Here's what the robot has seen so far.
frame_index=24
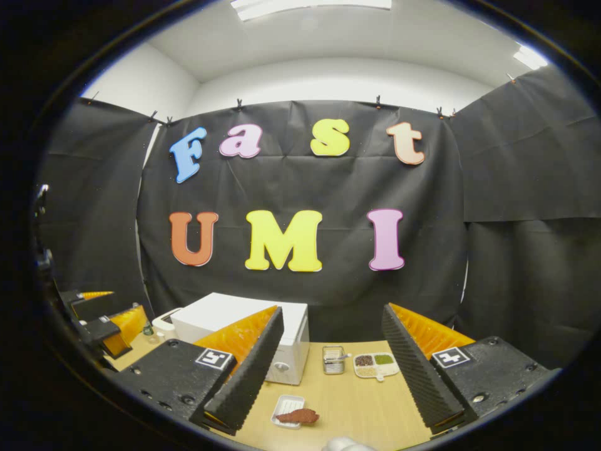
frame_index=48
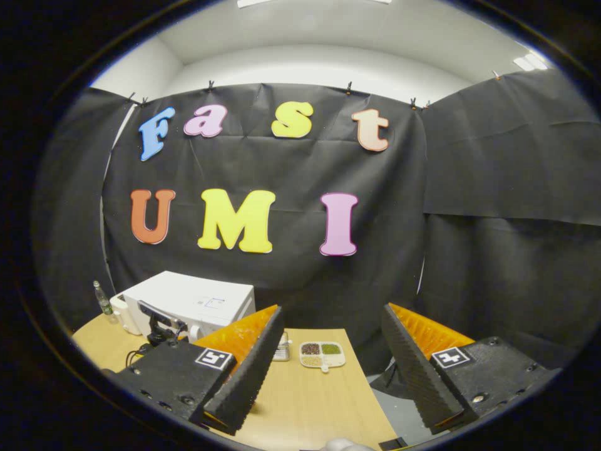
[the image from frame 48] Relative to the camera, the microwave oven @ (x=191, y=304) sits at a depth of 0.512 metres.
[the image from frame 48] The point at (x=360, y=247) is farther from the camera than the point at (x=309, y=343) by 0.235 metres.
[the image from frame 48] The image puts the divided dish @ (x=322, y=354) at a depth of 0.584 metres.
